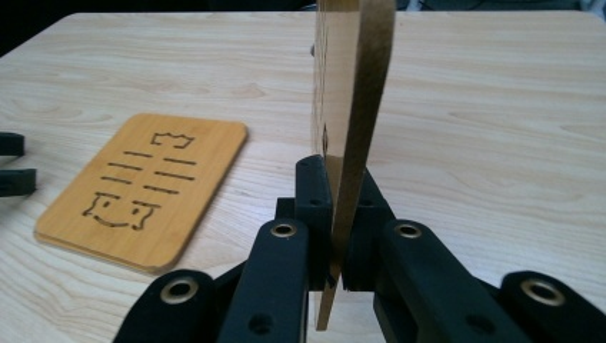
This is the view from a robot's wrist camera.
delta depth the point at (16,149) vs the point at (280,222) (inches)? About 9.4 inches
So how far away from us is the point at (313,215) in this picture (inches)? About 3.2 inches
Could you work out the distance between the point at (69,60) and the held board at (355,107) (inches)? About 21.9 inches
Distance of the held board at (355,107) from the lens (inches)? About 2.0 inches
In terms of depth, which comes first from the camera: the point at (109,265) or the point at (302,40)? The point at (109,265)
